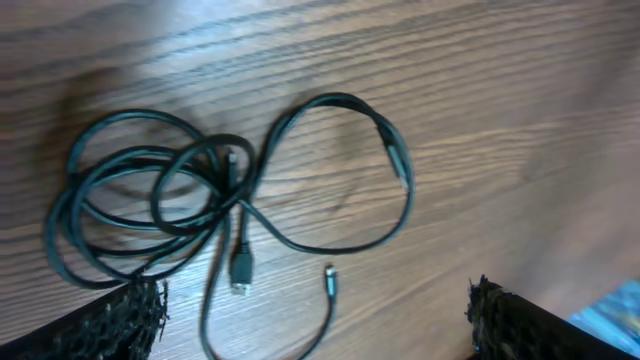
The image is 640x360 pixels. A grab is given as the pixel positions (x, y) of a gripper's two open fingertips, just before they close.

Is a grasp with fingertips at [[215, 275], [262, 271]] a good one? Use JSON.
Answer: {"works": true}

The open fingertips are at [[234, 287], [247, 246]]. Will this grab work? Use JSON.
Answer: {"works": false, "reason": "slips"}

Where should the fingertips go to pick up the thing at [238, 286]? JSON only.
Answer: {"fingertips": [[215, 273], [264, 265]]}

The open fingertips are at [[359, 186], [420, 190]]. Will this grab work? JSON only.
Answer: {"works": true}

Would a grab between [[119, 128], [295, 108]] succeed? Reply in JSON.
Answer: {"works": false, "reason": "slips"}

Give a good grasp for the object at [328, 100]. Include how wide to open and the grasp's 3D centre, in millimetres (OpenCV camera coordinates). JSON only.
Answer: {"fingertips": [[142, 207], [283, 183]], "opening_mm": 89, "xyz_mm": [-66, 9, 210]}

